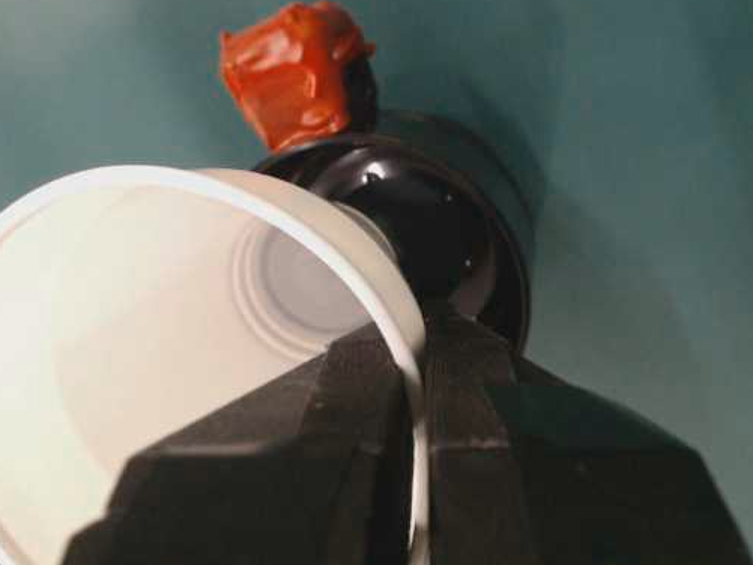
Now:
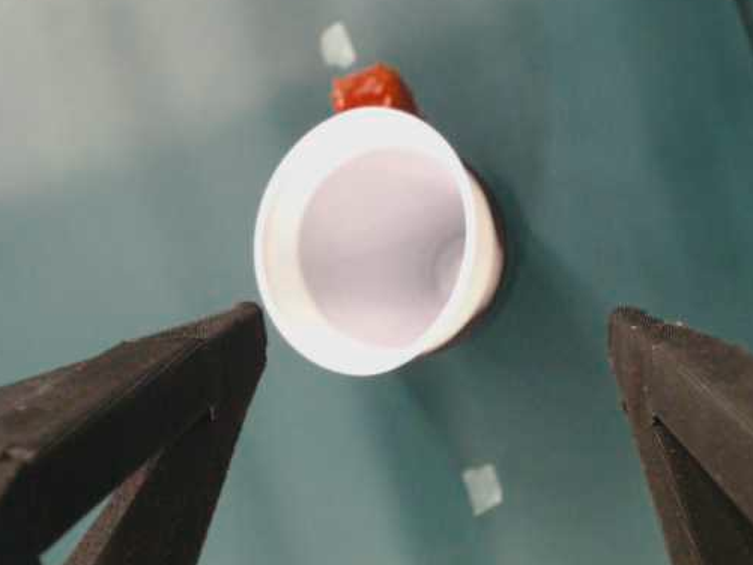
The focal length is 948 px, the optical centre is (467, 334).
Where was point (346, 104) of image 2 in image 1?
[243, 80]
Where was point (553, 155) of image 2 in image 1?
[575, 61]
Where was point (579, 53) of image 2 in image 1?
out of view
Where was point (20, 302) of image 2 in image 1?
out of view
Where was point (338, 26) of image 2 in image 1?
out of view
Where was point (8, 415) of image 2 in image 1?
on the gripper
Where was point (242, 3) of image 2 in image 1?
out of view
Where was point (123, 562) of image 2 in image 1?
on the gripper
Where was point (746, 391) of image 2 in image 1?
on the gripper
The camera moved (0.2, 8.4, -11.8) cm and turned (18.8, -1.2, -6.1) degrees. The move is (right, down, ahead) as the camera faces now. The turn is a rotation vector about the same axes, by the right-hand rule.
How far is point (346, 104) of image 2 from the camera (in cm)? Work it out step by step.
Same point in image 1: (243, 80)
Lens distortion: small
Corrected for the turn = (243, 80) rotated by (-18.8, 1.2, 6.1) degrees = (282, 377)
Parallax in y = 377 - 104 = 273 px
Pixels from centre = 377 - 334 = 43 px
Depth = (focal length · move down - pixels from centre · move ahead) / parallax = (948 · 8.4 - 43 · (-11.8)) / 273 = (7963.2 - (-507.4)) / 273 = 8470.6 / 273 = 31.0 cm
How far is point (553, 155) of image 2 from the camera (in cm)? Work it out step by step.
Same point in image 1: (575, 61)
Lens distortion: small
Corrected for the turn = (575, 61) rotated by (-18.8, 1.2, 6.1) degrees = (602, 392)
Parallax in y = 392 - 155 = 237 px
Pixels from centre = 392 - 334 = 58 px
Depth = (focal length · move down - pixels from centre · move ahead) / parallax = (948 · 8.4 - 58 · (-11.8)) / 237 = (7963.2 - (-684.4)) / 237 = 8647.6 / 237 = 36.5 cm
